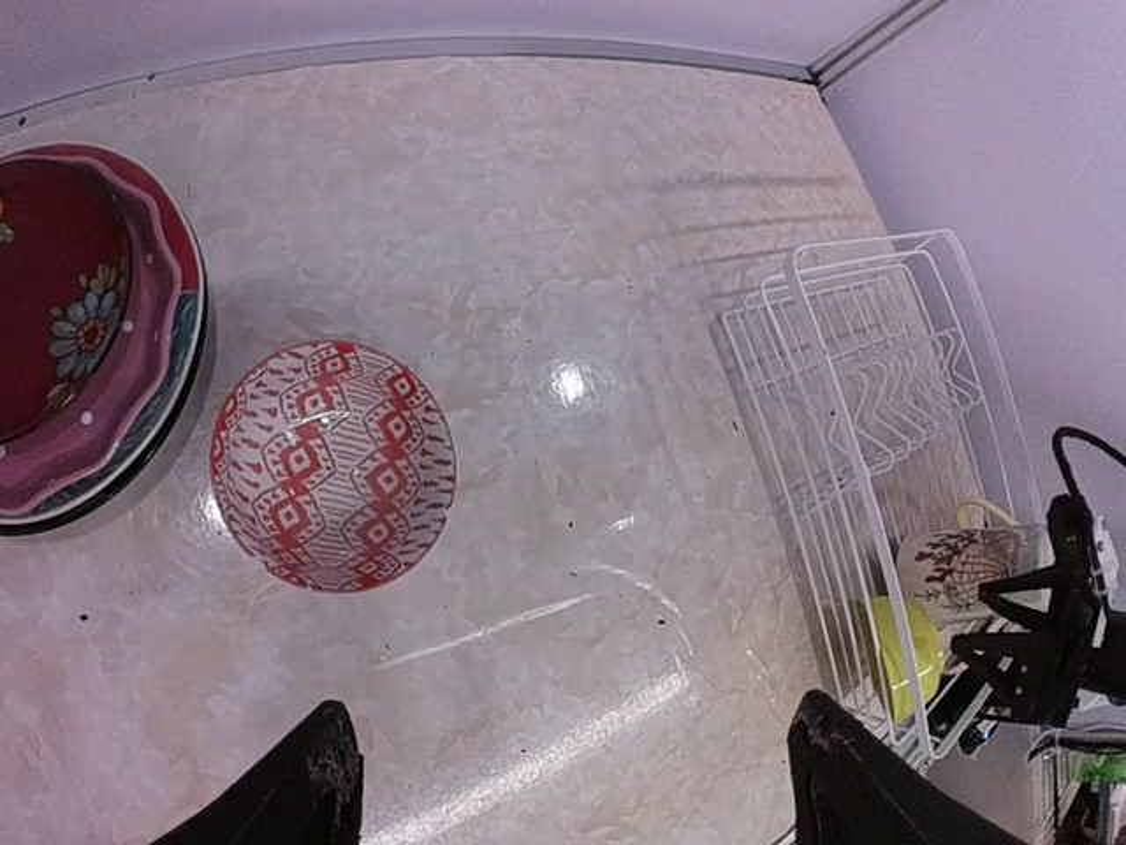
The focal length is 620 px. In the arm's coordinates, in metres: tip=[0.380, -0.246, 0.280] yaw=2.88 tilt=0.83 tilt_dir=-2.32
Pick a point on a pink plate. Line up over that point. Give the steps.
Pink plate: at (329, 448)
Spot straight below the gripper: (353, 623)
Gap right in the image ≈ -0.019 m
Gap up in the image ≈ 0.092 m
Image right, in the arm's axes = (cos(yaw), sin(yaw)) = (cos(2.88), sin(2.88)) = (-0.966, 0.259)
Image up, in the arm's axes = (-sin(yaw), cos(yaw)) = (-0.259, -0.966)
Move = gap right × image right + gap up × image up = -0.019 × (-0.966, 0.259) + 0.092 × (-0.259, -0.966) = (-0.005, -0.094) m
Goal = tip + move = (0.380, -0.246) + (-0.005, -0.094) = (0.375, -0.340) m
Distance to move = √((-0.005)² + (-0.094)²) = 0.094 m
Already lined up (within 0.02 m)? 0.094 ≥ 0.02, so no
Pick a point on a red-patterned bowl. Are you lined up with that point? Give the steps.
Red-patterned bowl: at (64, 238)
Spot straight below the gripper: (353, 623)
Gap right in the image ≈ -0.184 m
Gap up in the image ≈ 0.183 m
Image right, in the arm's axes = (cos(yaw), sin(yaw)) = (cos(2.88), sin(2.88)) = (-0.966, 0.259)
Image up, in the arm's axes = (-sin(yaw), cos(yaw)) = (-0.259, -0.966)
Move = gap right × image right + gap up × image up = -0.184 × (-0.966, 0.259) + 0.183 × (-0.259, -0.966) = (0.130, -0.224) m
Goal = tip + move = (0.380, -0.246) + (0.130, -0.224) = (0.510, -0.470) m
Distance to move = √(0.130² + (-0.224)²) = 0.259 m
Lined up (within 0.02 m)? 0.259 ≥ 0.02, so no
